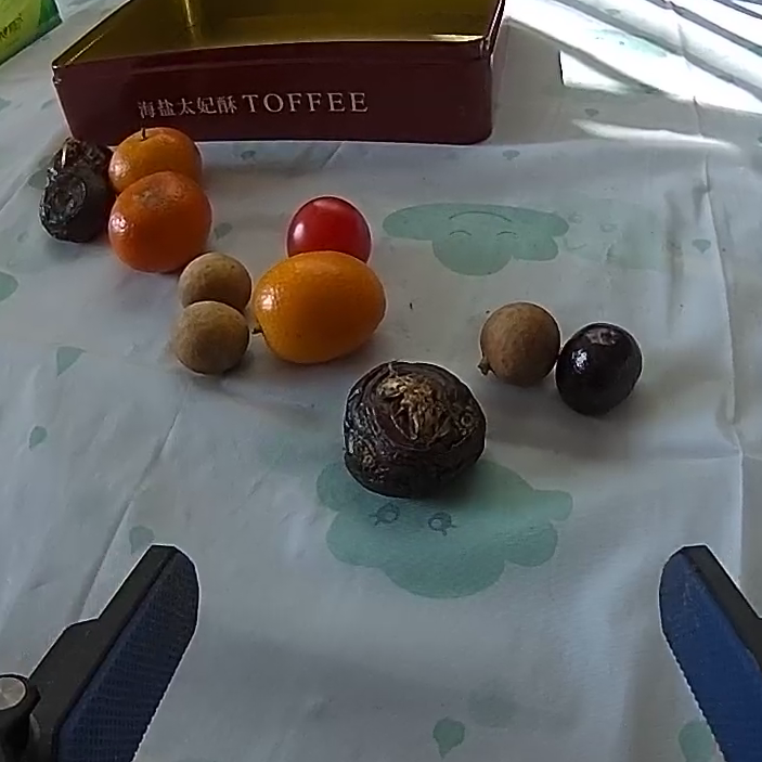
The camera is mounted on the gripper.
> Suppose the image is rotated 180 degrees. Which of the dark plum or the red tomato located at (327, 228) would end up nearer the bottom edge?
[A] the dark plum
[B] the red tomato
B
> Knock the dark plum into the kumquat: which way does the kumquat go on camera, right or left?
[A] right
[B] left
B
> If the robot grabbed the kumquat when it meant to grab the dark plum, did it err to the left or right?
[A] left
[B] right
A
